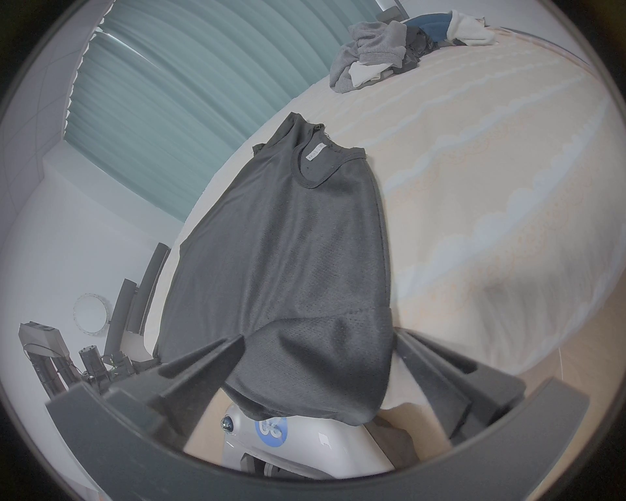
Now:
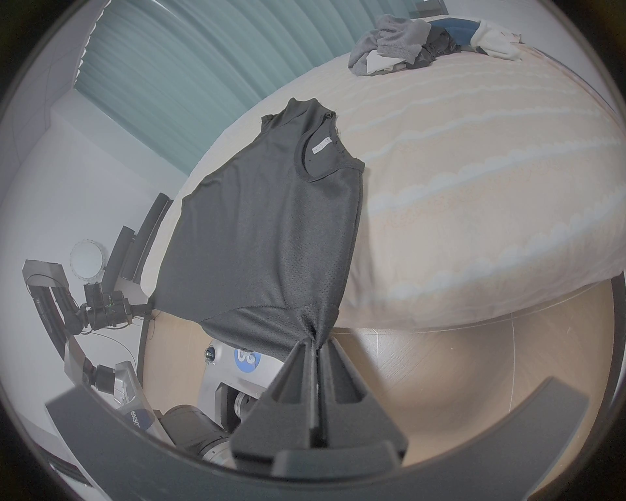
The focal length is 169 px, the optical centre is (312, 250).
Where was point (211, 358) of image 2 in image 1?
[230, 429]
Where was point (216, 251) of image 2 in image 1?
[212, 326]
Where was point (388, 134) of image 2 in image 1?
[417, 144]
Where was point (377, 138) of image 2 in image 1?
[402, 151]
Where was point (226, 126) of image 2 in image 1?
[216, 169]
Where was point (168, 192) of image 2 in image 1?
[167, 242]
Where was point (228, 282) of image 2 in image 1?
[233, 375]
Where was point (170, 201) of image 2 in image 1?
[169, 249]
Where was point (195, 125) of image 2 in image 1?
[186, 171]
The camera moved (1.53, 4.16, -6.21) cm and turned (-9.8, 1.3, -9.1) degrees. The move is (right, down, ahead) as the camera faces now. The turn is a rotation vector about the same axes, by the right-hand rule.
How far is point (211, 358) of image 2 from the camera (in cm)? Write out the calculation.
Match in image 1: (230, 429)
Lens distortion: too large to triangulate
Depth by eye ≈ 39.1 cm
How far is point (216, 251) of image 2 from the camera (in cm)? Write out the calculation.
Match in image 1: (212, 326)
Lens distortion: too large to triangulate
Depth by eye ≈ 26.2 cm
